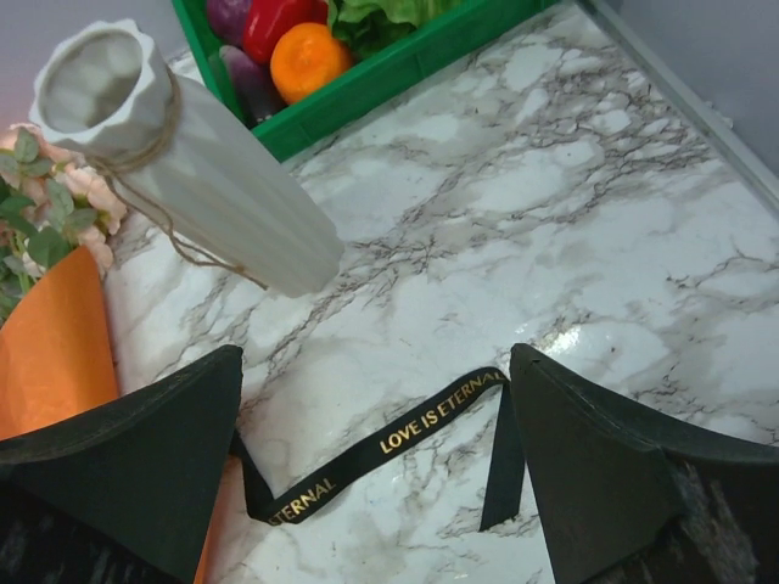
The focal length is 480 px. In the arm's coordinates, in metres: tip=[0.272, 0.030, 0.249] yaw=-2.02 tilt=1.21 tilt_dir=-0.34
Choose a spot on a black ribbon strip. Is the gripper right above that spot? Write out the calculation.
Black ribbon strip: pixel (436, 413)
Going straight down, the gripper lands at: (469, 413)
Offset right in the image ~ -0.025 m
Offset up in the image ~ 0.001 m
Image right, in the arm's axes = (cos(yaw), sin(yaw)) = (cos(-2.02), sin(-2.02)) = (-0.434, -0.901)
Image up, in the arm's axes = (-sin(yaw), cos(yaw)) = (0.901, -0.434)
Move = offset right * image right + offset up * image up = -0.025 * (-0.434, -0.901) + 0.001 * (0.901, -0.434) = (0.012, 0.022) m
Goal = tip + move = (0.272, 0.030) + (0.012, 0.022) = (0.284, 0.052) m
Distance to move = sqrt(0.012**2 + 0.022**2) = 0.025 m
Lined up (within 0.02 m)? 0.025 >= 0.02, so no
